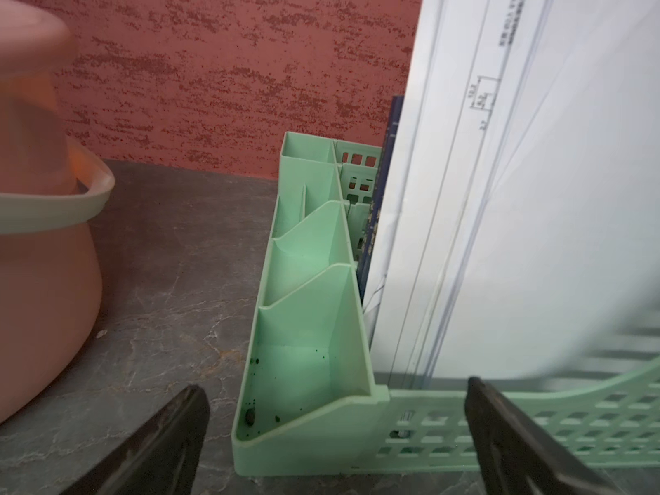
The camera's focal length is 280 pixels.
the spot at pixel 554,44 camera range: 10.8 cm
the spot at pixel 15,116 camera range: 11.9 cm
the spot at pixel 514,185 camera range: 12.7 cm
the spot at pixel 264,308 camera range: 20.5 cm
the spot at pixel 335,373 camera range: 20.2 cm
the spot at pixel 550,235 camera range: 13.5 cm
